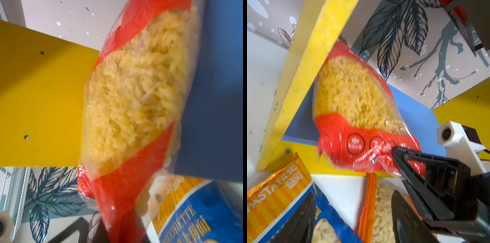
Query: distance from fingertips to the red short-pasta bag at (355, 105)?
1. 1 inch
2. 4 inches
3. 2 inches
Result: 2. 4 inches
